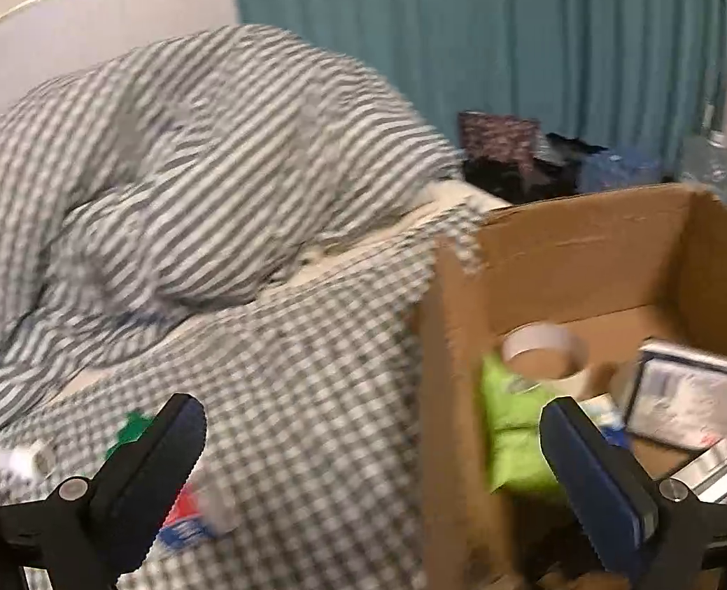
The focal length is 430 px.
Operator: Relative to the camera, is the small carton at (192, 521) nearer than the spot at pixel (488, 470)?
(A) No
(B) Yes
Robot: A
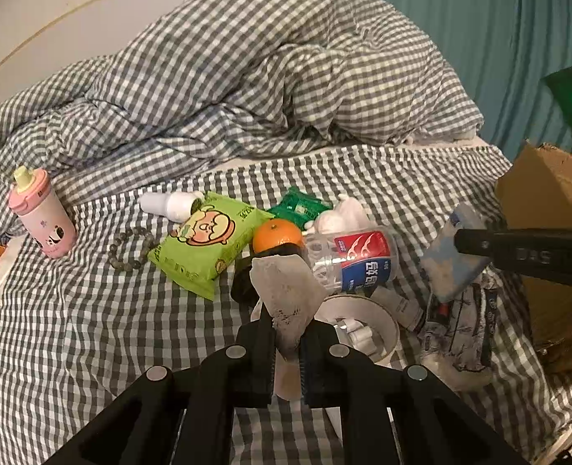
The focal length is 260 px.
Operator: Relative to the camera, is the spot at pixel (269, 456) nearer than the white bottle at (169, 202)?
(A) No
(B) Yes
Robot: B
